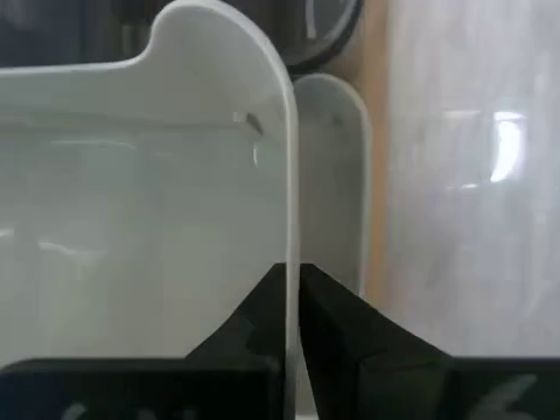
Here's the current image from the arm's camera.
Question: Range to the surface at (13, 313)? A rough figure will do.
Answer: 6in

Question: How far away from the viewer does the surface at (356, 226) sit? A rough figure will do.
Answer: 9in

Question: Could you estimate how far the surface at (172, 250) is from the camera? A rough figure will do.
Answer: 6in

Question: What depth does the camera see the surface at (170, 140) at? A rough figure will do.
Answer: 6in

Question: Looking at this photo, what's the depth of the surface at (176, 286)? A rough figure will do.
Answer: 6in

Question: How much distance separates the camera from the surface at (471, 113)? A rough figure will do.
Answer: 10in

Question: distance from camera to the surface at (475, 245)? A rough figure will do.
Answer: 10in

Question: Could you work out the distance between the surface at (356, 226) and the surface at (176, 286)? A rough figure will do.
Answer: 4in

